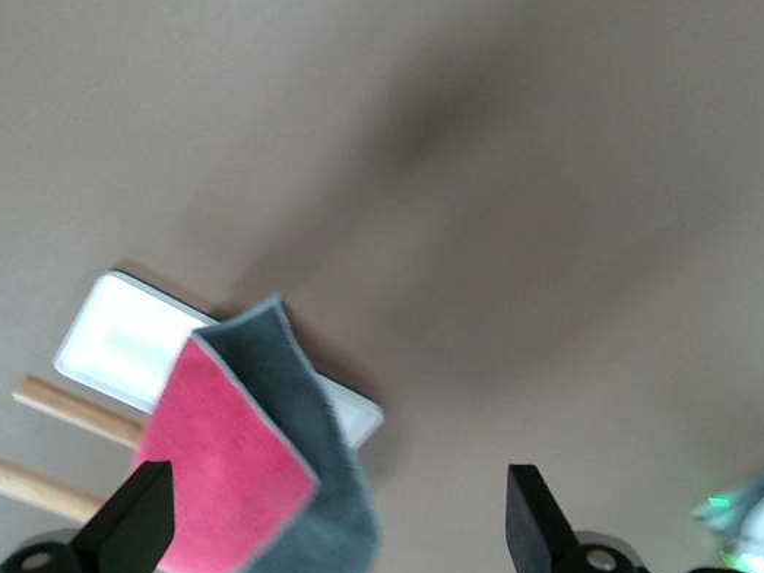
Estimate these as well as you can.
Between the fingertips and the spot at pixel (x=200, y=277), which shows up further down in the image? The fingertips.
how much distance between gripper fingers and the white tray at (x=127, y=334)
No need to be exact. 0.32 metres.
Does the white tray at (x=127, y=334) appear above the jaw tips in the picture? Yes.
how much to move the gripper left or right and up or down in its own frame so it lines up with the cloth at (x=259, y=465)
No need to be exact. 0.07 metres left, 0.09 metres down.
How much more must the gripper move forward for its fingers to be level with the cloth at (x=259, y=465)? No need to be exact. 0.19 metres.
